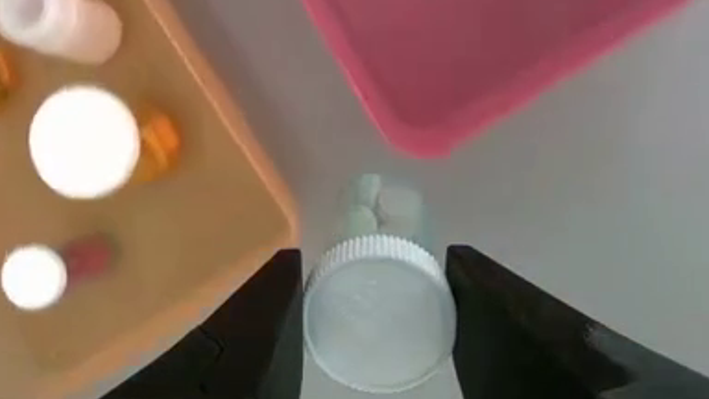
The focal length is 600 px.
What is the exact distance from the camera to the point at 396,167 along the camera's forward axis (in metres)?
0.300

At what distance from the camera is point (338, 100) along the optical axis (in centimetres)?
29.9

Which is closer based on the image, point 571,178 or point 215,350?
point 215,350

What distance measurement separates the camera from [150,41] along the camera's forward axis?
303mm

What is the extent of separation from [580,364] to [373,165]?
9.35 inches

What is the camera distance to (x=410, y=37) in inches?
11.57

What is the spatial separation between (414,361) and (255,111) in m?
0.221

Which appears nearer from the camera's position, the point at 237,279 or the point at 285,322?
the point at 285,322

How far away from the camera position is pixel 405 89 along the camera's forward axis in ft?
0.970

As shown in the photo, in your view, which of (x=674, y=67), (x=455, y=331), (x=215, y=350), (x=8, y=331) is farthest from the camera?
(x=8, y=331)

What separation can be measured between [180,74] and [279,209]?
0.284ft

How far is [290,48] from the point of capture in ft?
0.980

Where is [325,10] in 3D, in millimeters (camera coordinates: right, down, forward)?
(-15, -94, 295)

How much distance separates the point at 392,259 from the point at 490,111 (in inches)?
8.24

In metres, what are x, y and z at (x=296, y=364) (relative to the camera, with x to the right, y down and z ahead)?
(-0.009, 0.024, 0.088)

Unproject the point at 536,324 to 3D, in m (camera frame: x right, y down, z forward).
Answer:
(0.022, 0.015, 0.075)

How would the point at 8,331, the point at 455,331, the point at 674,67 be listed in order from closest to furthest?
the point at 455,331, the point at 674,67, the point at 8,331

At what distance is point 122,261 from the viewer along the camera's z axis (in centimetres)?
31.3

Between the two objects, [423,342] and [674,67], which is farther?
[674,67]

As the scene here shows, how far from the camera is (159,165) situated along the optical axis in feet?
0.975

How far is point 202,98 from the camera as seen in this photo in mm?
303

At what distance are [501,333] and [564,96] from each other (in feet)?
0.776

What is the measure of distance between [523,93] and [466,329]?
0.722 feet
